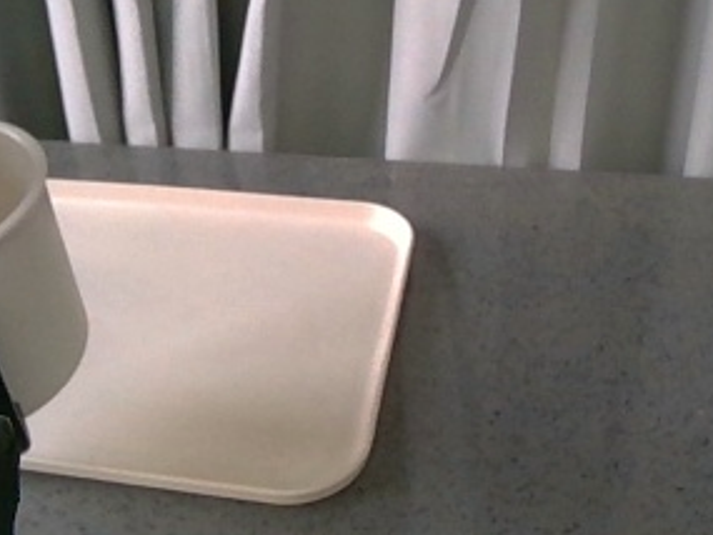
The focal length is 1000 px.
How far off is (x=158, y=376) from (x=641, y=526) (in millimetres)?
228

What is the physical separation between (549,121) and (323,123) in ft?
0.49

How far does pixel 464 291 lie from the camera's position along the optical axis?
21.09 inches

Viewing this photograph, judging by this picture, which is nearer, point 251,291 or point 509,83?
point 251,291

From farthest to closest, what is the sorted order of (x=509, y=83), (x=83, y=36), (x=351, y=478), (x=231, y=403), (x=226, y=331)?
1. (x=83, y=36)
2. (x=509, y=83)
3. (x=226, y=331)
4. (x=231, y=403)
5. (x=351, y=478)

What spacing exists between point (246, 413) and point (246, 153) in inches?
10.30

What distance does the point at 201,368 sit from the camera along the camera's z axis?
0.48m

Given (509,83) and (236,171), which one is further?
(236,171)

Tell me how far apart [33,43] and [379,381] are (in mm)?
377

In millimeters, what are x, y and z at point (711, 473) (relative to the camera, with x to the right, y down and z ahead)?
(150, 87, 424)

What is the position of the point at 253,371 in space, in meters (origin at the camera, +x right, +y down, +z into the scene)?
(-0.049, 0.049, 0.481)

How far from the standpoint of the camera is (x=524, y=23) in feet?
1.86

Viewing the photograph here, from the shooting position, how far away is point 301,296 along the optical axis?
0.53m

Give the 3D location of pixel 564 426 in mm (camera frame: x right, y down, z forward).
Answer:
(92, 71, 448)

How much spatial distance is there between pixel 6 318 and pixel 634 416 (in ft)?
0.90

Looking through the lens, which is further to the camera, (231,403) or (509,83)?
(509,83)

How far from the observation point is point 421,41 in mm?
589

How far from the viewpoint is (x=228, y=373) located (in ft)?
1.57

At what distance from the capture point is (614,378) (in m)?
0.47

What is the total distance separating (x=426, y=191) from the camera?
62.8 centimetres

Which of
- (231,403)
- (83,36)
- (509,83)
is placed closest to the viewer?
(231,403)

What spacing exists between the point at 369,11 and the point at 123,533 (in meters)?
0.36

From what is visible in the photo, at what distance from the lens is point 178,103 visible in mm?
656
